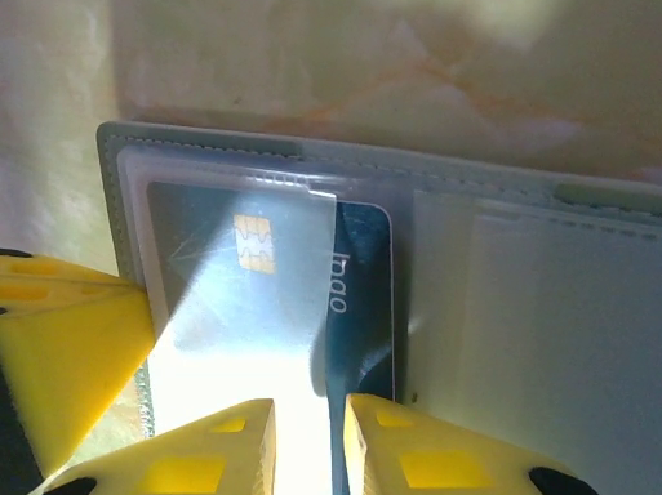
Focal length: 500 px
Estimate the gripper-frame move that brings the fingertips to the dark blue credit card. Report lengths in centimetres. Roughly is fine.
Right: 1 centimetre, then up: 3 centimetres, then forward: 1 centimetre
